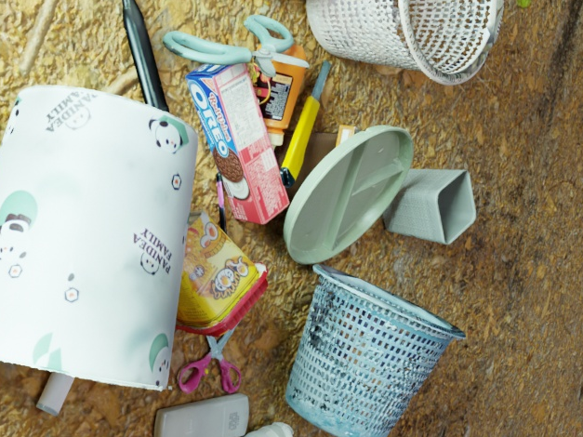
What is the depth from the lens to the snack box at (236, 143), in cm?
105.4
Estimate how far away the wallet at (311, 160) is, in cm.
116.3
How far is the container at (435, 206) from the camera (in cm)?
129.5
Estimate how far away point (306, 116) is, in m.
1.12
